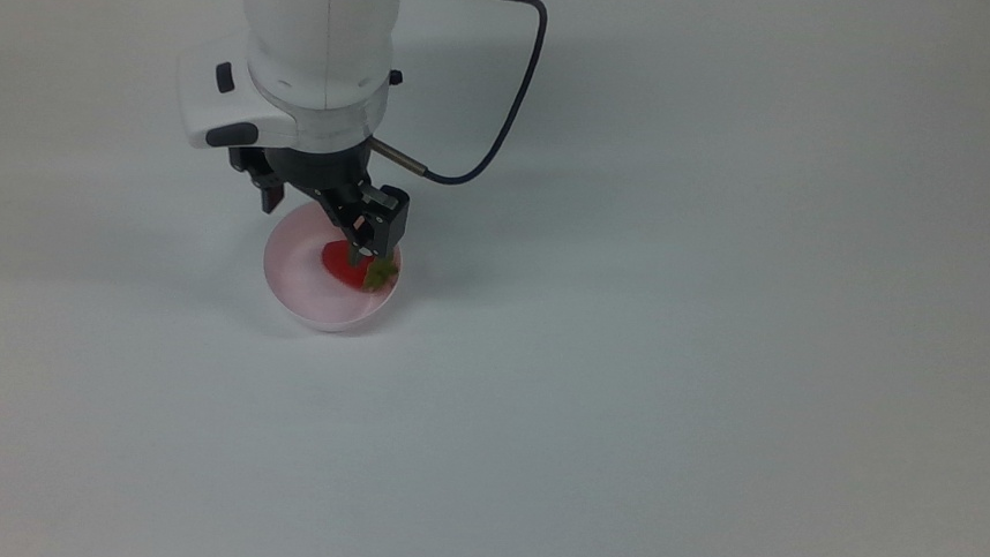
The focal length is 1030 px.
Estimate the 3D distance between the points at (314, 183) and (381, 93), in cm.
9.3
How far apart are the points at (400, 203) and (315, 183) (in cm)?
6.7
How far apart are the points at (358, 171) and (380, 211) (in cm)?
3.5
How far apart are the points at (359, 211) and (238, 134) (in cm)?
15.1
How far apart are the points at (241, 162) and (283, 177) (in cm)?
9.1
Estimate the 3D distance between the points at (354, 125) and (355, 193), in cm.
9.6
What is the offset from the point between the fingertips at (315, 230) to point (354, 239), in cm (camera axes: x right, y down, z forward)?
3.4, 0.9, -5.7
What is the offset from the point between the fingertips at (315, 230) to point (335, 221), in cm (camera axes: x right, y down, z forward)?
2.0, -0.3, -7.2
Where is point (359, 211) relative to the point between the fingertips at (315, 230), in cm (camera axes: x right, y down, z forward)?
3.7, -1.1, -6.4
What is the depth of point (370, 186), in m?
0.713
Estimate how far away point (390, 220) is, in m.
0.705
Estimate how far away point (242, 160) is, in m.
0.762
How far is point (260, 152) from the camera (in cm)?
77.4
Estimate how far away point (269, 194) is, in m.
0.789
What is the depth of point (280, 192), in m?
0.808
